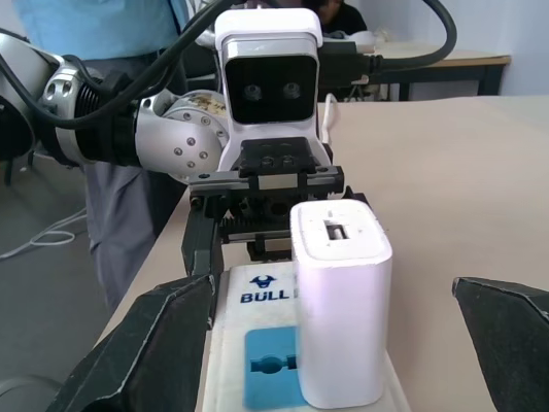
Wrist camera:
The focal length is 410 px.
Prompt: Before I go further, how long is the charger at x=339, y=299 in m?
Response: 0.058 m

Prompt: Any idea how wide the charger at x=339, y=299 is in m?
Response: 0.022 m

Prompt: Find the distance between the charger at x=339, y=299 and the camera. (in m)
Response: 0.096 m

